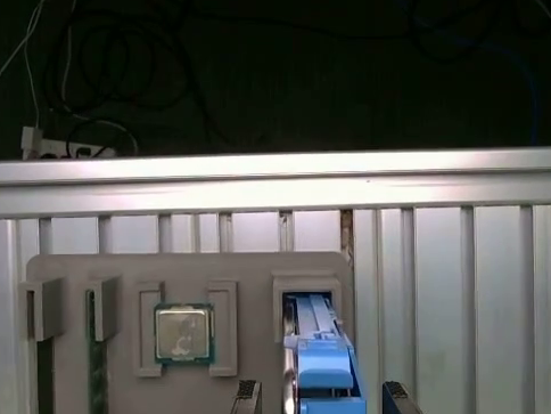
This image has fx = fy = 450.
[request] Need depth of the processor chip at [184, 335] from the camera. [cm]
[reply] The processor chip at [184, 335] sits about 27.6cm away.
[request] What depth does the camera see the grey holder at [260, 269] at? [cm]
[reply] The grey holder at [260, 269] sits about 28.9cm away.
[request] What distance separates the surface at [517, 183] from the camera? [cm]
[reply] The depth is 29.3cm.
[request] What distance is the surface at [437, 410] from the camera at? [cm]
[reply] 29.1cm, roughly.
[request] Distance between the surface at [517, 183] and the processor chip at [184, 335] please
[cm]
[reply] ~23.7cm
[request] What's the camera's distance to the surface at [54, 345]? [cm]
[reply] I'd say 29.0cm.
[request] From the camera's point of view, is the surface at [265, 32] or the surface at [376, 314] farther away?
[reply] Farther: the surface at [265, 32]
